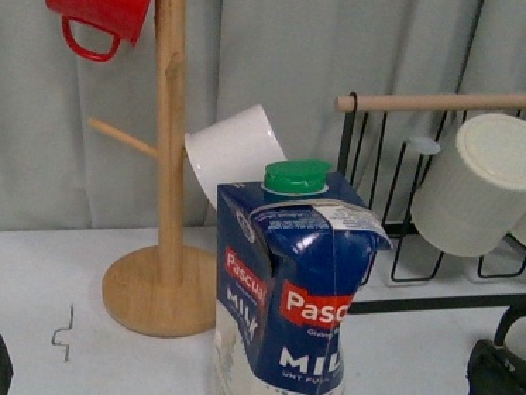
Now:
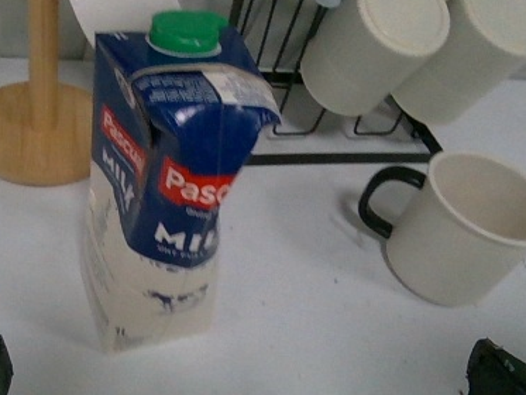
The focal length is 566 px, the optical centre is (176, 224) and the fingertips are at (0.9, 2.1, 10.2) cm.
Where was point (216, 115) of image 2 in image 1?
[328, 239]
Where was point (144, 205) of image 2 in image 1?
[267, 330]
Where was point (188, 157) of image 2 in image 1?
[306, 278]
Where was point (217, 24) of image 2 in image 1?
[324, 168]
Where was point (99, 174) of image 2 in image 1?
[224, 313]
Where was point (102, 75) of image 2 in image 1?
[224, 221]
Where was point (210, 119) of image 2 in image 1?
[323, 243]
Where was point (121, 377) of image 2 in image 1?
out of view
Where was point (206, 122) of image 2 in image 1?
[320, 245]
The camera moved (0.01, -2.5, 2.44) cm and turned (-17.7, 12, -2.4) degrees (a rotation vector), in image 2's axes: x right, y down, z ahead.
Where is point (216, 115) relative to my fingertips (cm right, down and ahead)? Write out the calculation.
Same point in image 1: (328, 239)
Lens distortion: small
Without the rotation = (328, 239) rotated by (17.7, -12, 2.4) degrees = (211, 66)
Disparity in y = 66 - 115 = -49 px
Pixels from centre = 66 - 224 = -158 px
Depth = (focal length · move down - pixels from centre · move ahead) / disparity = (566 · (-2.5) - (-158) · 2.44) / (-49) = (-1415 - (-385.52)) / (-49) = -1029.48 / (-49) = 21.0 cm
Right of the camera = (x - centre x) · depth / focal length = (216 - 176) · 21.0 / 566 = 1.5 cm
Down from the camera = (y - centre y) · depth / focal length = (115 - 224) · 21.0 / 566 = -4.0 cm
Offset = (right, down, depth) - fingertips = (1.5, -4.0, 21.0) - (0.9, 2.1, 10.2) = (0.6, -6.1, 10.8) cm
Between the fingers? no
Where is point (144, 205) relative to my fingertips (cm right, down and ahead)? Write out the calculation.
Same point in image 1: (267, 330)
Lens distortion: small
Without the rotation = (267, 330) rotated by (17.7, -12, 2.4) degrees = (146, 154)
Disparity in y = 154 - 205 = -51 px
Pixels from centre = 154 - 224 = -70 px
Depth = (focal length · move down - pixels from centre · move ahead) / disparity = (566 · (-2.5) - (-70) · 2.44) / (-51) = (-1415 - (-170.8)) / (-51) = -1244.2 / (-51) = 24.4 cm
Right of the camera = (x - centre x) · depth / focal length = (144 - 176) · 24.4 / 566 = -1.4 cm
Down from the camera = (y - centre y) · depth / focal length = (205 - 224) · 24.4 / 566 = -0.8 cm
Offset = (right, down, depth) - fingertips = (-1.4, -0.8, 24.4) - (0.9, 2.1, 10.2) = (-2.3, -2.9, 14.2) cm
Between the fingers? no
